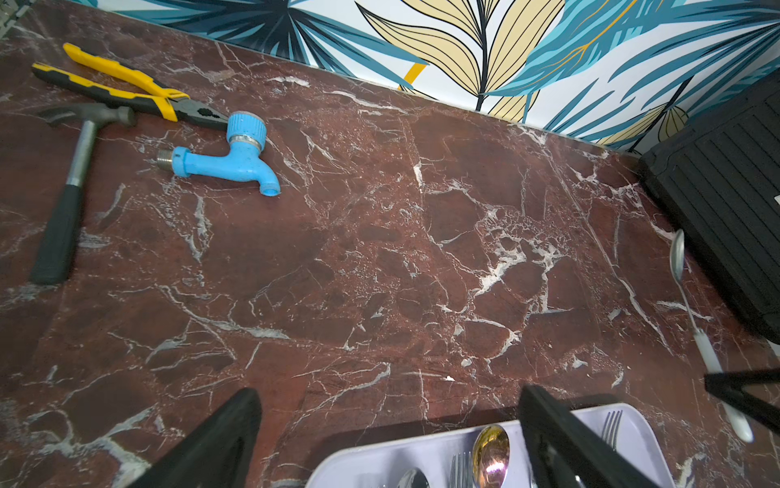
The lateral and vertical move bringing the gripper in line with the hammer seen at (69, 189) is 272 millimeters left and 21 millimeters up.
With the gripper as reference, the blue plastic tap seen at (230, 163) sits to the left.
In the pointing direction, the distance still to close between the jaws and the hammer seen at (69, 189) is 164 millimeters.
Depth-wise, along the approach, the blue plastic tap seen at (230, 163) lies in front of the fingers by 218 millimeters.
